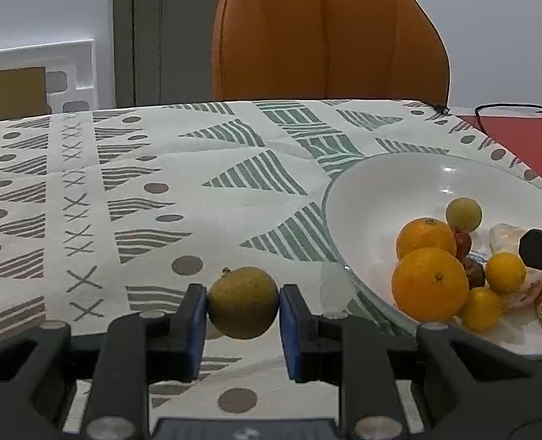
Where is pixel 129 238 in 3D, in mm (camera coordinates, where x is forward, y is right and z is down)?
(275, -88, 12)

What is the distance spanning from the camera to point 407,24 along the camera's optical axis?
778 mm

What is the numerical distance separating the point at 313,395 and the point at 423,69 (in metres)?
0.74

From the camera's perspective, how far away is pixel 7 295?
0.730ft

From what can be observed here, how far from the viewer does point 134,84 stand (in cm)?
158.2

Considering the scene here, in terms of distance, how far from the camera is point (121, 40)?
4.852 ft

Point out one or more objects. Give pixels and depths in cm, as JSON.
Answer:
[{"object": "patterned tablecloth", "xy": [16, 219], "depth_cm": 28.8}, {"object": "small round brownish-green fruit", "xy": [244, 303], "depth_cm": 13.9}, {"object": "white plate", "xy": [373, 182], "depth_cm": 31.9}]

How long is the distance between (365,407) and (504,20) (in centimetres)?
117.1

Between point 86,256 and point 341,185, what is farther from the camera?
point 341,185

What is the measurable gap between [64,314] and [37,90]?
147.7 centimetres

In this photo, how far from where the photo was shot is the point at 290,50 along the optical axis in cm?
72.4

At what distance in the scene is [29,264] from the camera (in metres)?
0.25

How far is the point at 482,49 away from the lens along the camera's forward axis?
105.4 centimetres

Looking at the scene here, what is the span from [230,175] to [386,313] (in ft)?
0.61

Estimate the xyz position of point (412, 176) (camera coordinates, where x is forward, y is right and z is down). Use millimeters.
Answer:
(336, 108, -32)

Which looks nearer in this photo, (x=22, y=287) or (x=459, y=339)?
(x=459, y=339)

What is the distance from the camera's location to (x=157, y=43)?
1.53 metres
